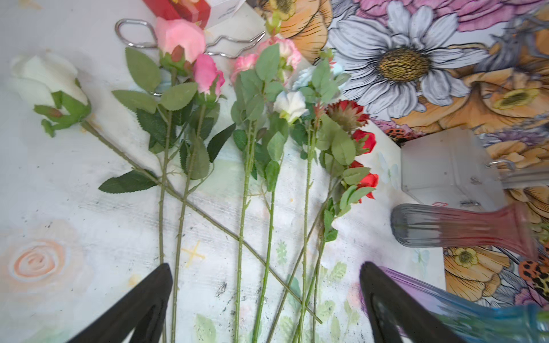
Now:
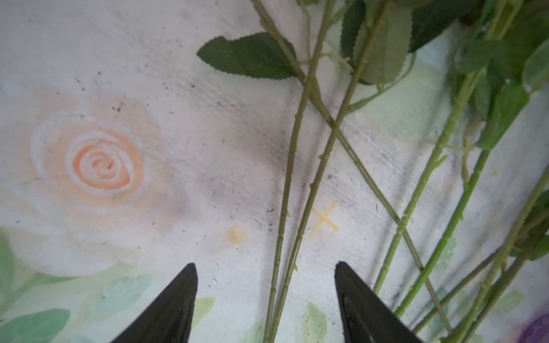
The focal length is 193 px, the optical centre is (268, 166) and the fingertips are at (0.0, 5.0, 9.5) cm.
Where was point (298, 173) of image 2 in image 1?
[171, 231]
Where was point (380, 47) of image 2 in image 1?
[196, 163]
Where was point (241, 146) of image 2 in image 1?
[131, 226]
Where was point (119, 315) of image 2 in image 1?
out of view
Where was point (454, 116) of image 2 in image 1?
[246, 181]
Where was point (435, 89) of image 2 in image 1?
[240, 170]
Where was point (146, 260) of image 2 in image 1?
[67, 318]
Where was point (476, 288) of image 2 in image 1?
[310, 268]
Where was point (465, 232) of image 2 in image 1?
[289, 236]
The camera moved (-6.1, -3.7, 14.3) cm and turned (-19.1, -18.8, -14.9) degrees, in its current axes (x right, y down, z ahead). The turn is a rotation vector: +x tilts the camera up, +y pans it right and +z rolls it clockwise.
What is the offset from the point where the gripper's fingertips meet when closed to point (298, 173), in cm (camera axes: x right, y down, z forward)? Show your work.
Match in image 1: (171, 231)
Lens distortion: small
With the camera's turn undone = (171, 231) rotated by (19.1, 18.8, 14.9) degrees = (239, 146)
Disparity in x = 239 - 298 = -59 px
Pixels from centre = 239 - 268 = -29 px
Depth = (focal length × move right - pixels from centre × move ahead) / disparity = (193 × (-6.1) - (-29) × 14.3) / (-59) = (-1177.3 - (-414.7)) / (-59) = -762.6 / (-59) = 12.9 cm
Right of the camera = (x - centre x) × depth / focal length = (298 - 268) × 12.9 / 193 = 2.0 cm
Down from the camera = (y - centre y) × depth / focal length = (173 - 166) × 12.9 / 193 = 0.5 cm
Offset = (right, down, depth) - fingertips = (2.0, 0.5, 12.9) - (0.0, 5.0, 9.5) = (2.0, -4.5, 3.4) cm
Would the fingertips close on that exact spot? no
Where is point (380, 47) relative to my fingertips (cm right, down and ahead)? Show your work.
Match in image 1: (196, 163)
Lens distortion: small
With the camera's turn undone = (196, 163) rotated by (19.1, 18.8, 14.9) degrees = (271, 87)
Disparity in x = 271 - 380 = -109 px
Pixels from centre = 271 - 268 = 3 px
Depth = (focal length × move right - pixels from centre × move ahead) / disparity = (193 × (-6.1) - 3 × 14.3) / (-109) = (-1177.3 - 42.9) / (-109) = -1220.2 / (-109) = 11.2 cm
Right of the camera ≈ 6.5 cm
Down from the camera ≈ -6.5 cm
Offset = (right, down, depth) - fingertips = (6.5, -6.5, 11.2) - (0.0, 5.0, 9.5) = (6.5, -11.5, 1.7) cm
Would the fingertips close on that exact spot? no
